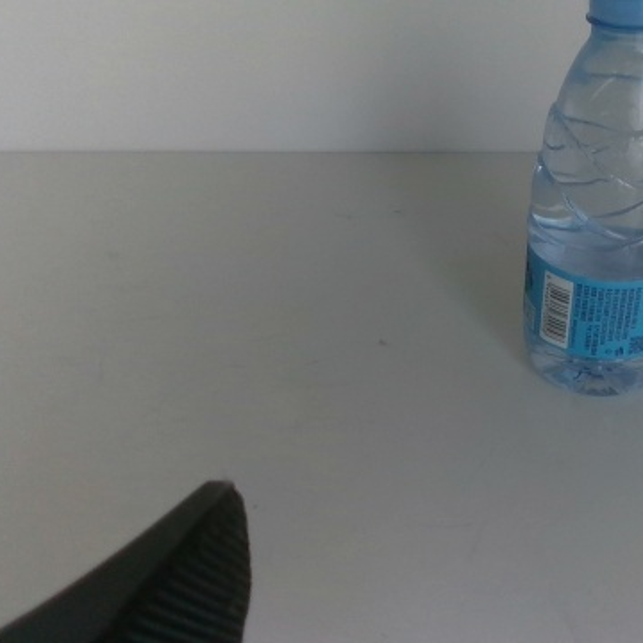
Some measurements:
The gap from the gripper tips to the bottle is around 0.204 m.
